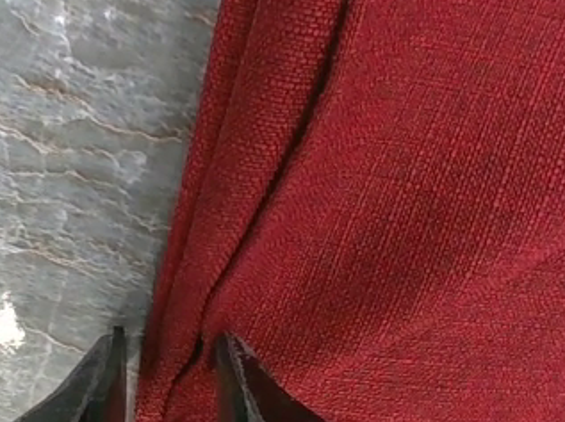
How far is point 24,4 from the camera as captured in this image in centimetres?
11.7

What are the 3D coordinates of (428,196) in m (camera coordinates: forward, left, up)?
(0.145, -0.028, 0.003)

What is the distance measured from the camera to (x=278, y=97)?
0.12m

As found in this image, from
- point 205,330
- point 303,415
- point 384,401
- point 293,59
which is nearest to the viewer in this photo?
point 303,415

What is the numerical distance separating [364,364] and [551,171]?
0.183 feet

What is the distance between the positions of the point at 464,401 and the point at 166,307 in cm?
7.9

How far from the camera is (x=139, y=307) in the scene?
0.14 meters

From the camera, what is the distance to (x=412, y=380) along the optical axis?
0.17m

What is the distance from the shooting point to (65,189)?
0.431ft

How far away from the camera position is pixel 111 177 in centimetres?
13.3

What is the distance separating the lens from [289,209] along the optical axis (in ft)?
0.44

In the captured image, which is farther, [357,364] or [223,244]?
[357,364]

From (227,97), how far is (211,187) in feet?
0.06

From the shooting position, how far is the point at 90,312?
143 mm

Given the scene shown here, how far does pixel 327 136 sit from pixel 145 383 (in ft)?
0.21

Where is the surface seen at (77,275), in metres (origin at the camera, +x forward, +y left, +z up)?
(0.139, 0.042, -0.013)

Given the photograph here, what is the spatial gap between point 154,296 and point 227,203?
0.03 metres

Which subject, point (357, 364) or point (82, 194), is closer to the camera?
point (82, 194)

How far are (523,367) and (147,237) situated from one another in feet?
0.31

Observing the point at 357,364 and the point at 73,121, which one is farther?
the point at 357,364

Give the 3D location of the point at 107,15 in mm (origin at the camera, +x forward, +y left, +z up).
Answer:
(122, 31, 35)

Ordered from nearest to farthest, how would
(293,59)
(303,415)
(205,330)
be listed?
(303,415)
(293,59)
(205,330)

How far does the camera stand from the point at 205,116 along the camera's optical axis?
0.13 metres
